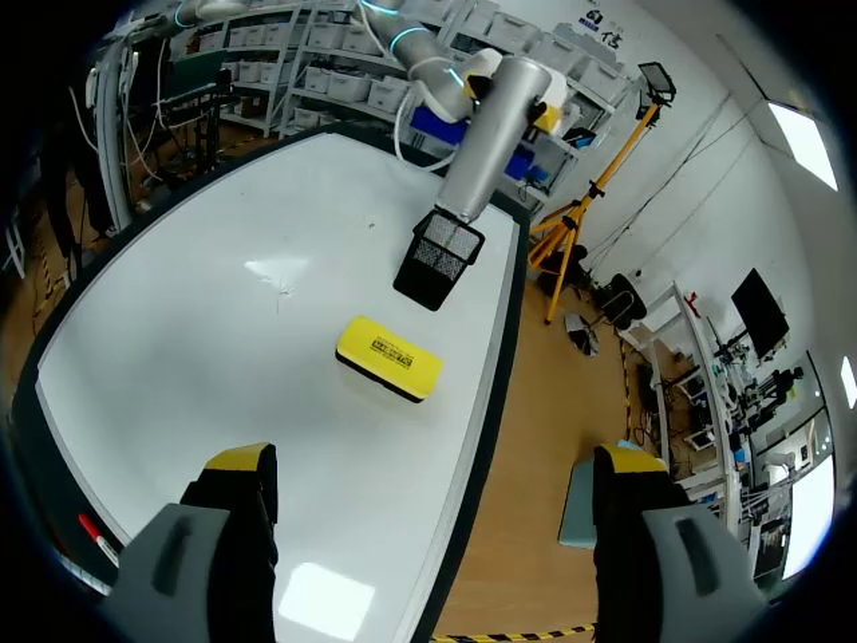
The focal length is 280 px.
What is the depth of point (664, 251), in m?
1.98
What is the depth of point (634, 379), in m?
1.93
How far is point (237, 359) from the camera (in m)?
0.24
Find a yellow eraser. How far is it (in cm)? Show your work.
Location: (370, 348)
Edges: (343, 334), (434, 385)
Apparent span = √((434 − 343)² + (385 − 334)²) = 104 px
Physical span ≈ 10.8 cm
Distance from the camera = focal length × physical span / apparent span = 280 × 10.8 / 104 = 29.1 cm
